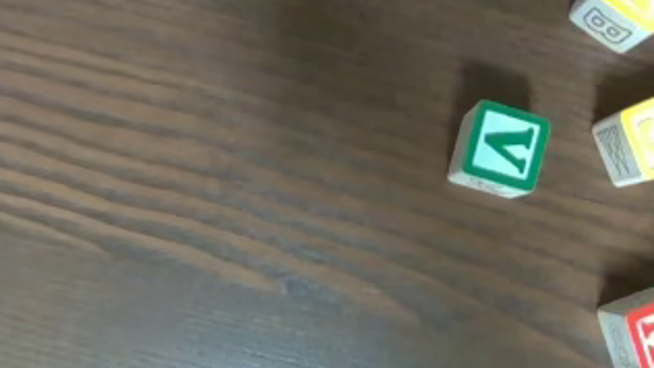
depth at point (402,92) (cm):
29
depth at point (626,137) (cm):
26
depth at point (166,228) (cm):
29
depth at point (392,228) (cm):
29
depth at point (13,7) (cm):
30
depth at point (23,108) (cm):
29
